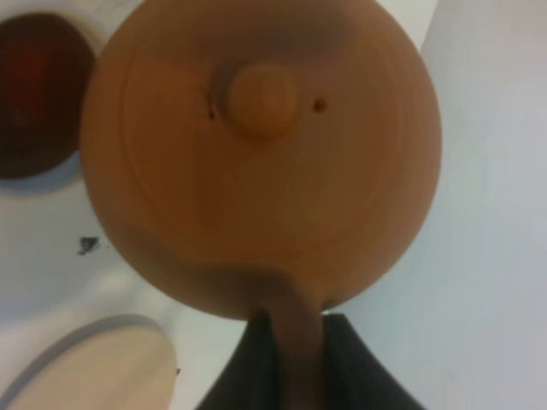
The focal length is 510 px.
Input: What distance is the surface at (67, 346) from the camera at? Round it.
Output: around 0.23 meters
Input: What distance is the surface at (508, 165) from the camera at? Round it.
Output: around 0.46 meters
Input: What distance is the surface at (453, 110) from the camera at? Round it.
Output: around 0.47 meters
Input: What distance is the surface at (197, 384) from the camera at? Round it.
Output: around 0.34 meters
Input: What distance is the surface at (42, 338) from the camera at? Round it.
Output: around 0.22 meters
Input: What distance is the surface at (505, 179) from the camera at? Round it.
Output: around 0.46 meters
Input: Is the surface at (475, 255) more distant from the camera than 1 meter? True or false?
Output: false
